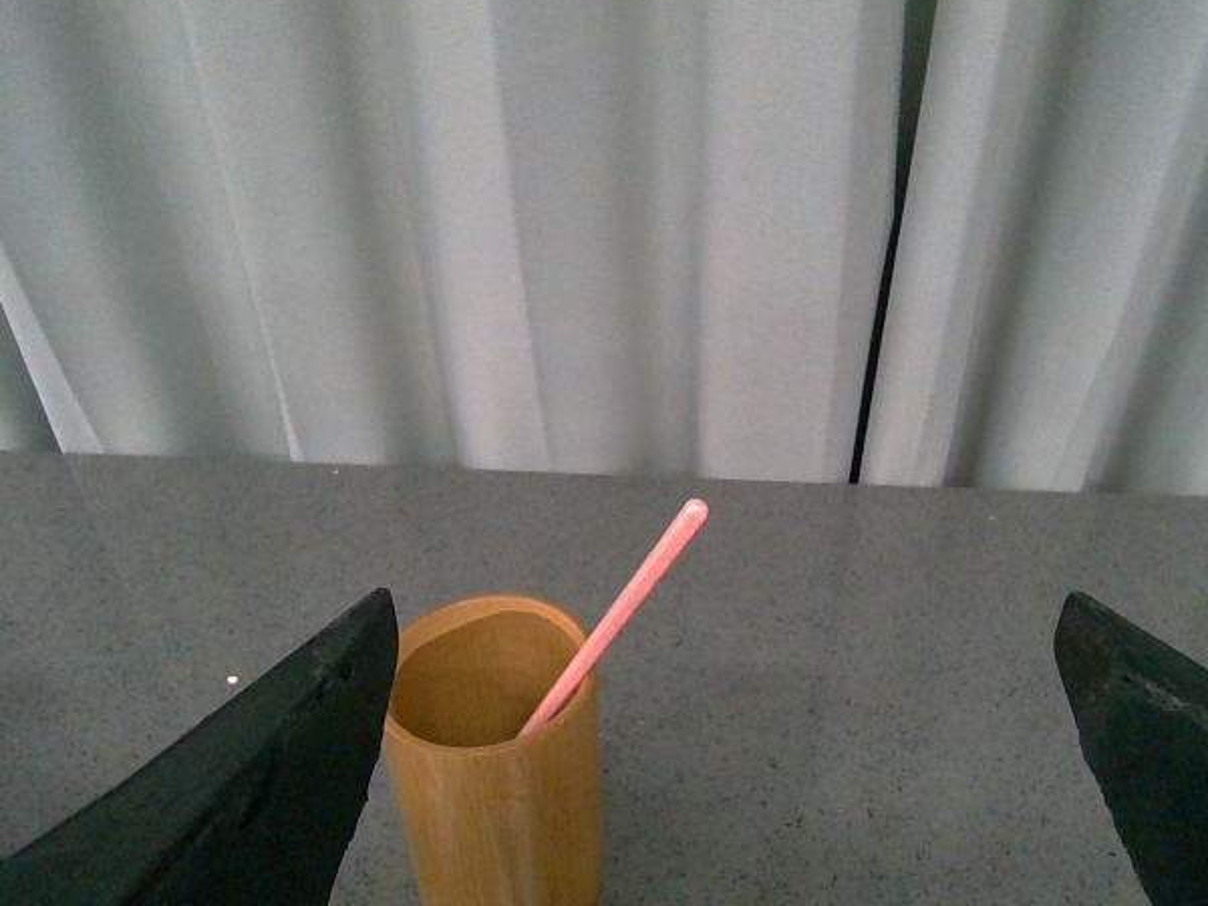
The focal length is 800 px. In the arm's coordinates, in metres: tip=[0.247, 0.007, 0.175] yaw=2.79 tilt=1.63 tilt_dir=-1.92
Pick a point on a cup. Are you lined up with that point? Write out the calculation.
Cup: at (504, 810)
Where the gripper would land, going straight down: below the picture
Error right in the picture ≈ -0.060 m
Error up in the picture ≈ 0.107 m
Picture right, in the arm's axes = (cos(yaw), sin(yaw)) = (cos(2.79), sin(2.79)) = (-0.939, 0.344)
Picture up, in the arm's axes = (-sin(yaw), cos(yaw)) = (-0.344, -0.939)
Move = error right × picture right + error up × picture up = -0.060 × (-0.939, 0.344) + 0.107 × (-0.344, -0.939) = (0.020, -0.121) m
Target = tip + move = (0.247, 0.007) + (0.020, -0.121) = (0.267, -0.114) m
Length of the move = √(0.020² + (-0.121)²) = 0.123 m
Lined up (within 0.02 m)? 0.123 ≥ 0.02, so no
